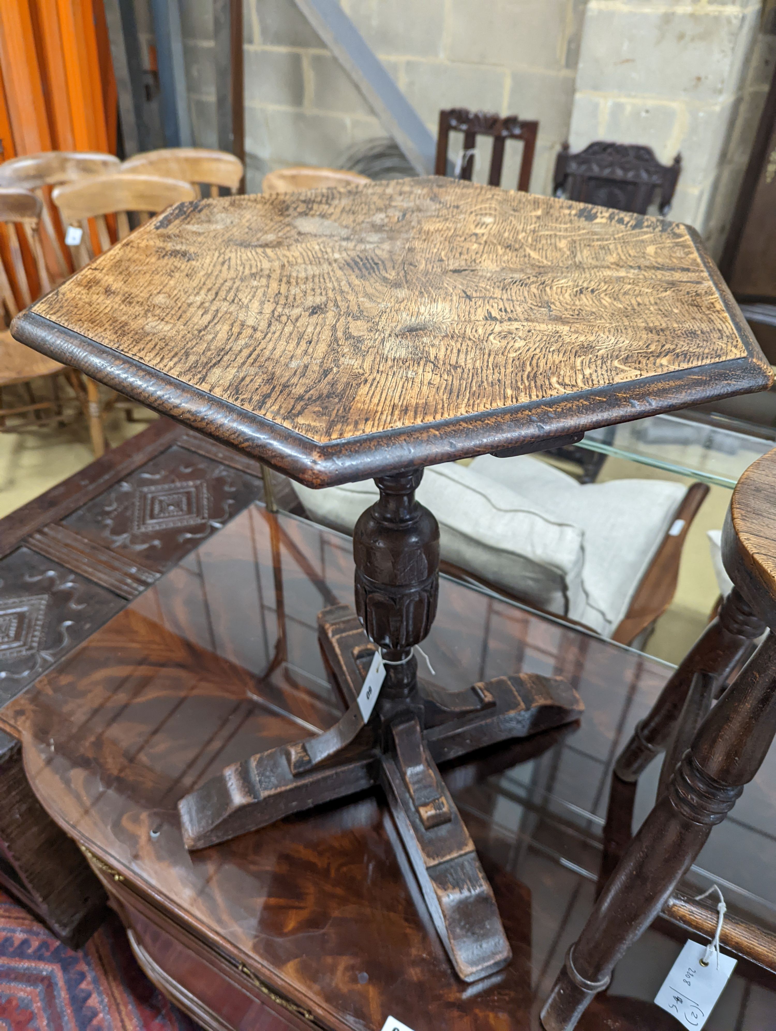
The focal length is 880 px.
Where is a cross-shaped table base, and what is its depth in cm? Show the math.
Position in the image: (394, 733)
Edges: (386, 477), (468, 980)
Apparent span = sqrt((468 - 386)**2 + (980 - 477)**2) = 510 px
True span ~ 45.9 cm
Depth = focal length * true span / apparent span = 880 * 45.9 / 510 = 79.2 cm
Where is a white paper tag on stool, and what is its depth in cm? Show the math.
Position in the image: (371, 687)
Edges: (364, 722), (379, 653)
Apparent span = sqrt((379 - 364)**2 + (722 - 653)**2) = 71 px
True span ~ 6.3 cm
Depth = focal length * true span / apparent span = 880 * 6.3 / 71 = 78.1 cm
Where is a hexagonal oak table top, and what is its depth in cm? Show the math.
Position in the image: (400, 322)
Edges: (13, 327), (745, 327)
Apparent span = 745 - 13 = 732 px
True span ~ 50.2 cm
Depth = focal length * true span / apparent span = 880 * 50.2 / 732 = 60.3 cm
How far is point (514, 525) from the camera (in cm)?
99.7
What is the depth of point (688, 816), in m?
0.578
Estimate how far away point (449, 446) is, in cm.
50.1
